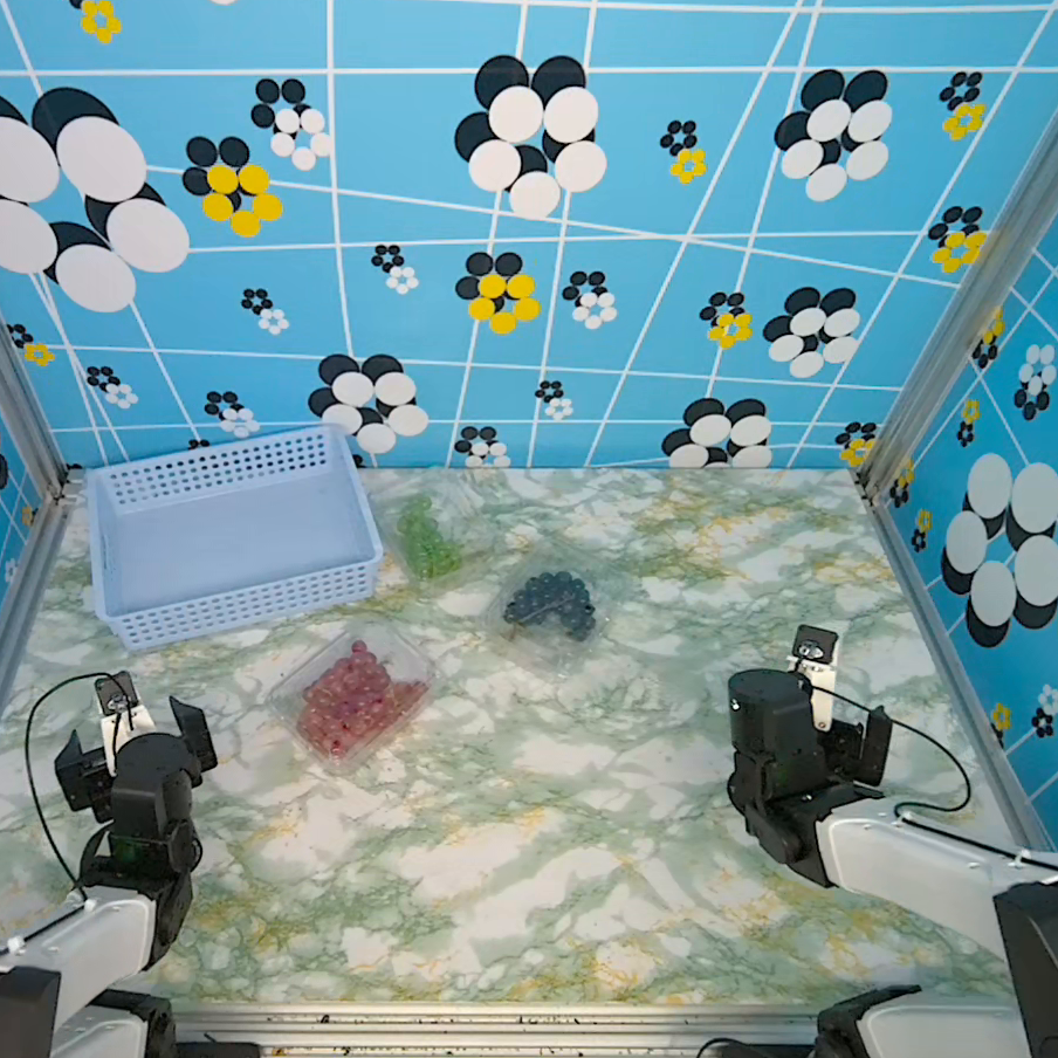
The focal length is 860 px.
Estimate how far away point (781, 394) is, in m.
1.17
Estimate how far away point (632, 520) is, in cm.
118.4
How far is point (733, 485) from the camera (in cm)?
122.5
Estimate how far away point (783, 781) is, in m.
0.71
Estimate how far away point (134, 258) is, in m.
1.01
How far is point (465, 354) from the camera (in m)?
1.12
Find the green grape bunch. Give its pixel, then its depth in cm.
(425, 544), 112.4 cm
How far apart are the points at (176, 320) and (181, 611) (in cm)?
36.9
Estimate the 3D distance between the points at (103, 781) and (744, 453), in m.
0.95
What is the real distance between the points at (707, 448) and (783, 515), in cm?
14.2
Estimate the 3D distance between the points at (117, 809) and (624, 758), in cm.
54.8
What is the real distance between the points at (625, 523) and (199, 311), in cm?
62.3
